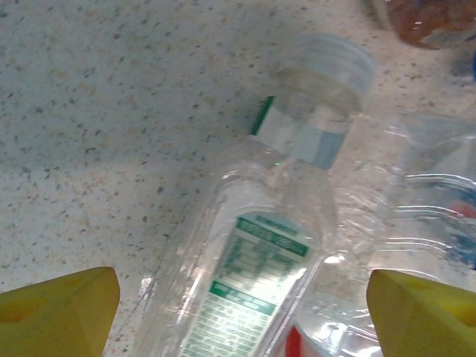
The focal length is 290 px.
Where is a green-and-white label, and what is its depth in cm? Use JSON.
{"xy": [265, 256], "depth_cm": 10.6}
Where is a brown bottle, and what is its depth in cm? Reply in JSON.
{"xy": [425, 24], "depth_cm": 12.9}
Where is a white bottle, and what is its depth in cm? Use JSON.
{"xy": [250, 253], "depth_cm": 10.5}
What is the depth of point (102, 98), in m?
0.15
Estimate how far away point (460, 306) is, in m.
0.07
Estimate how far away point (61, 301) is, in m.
0.07
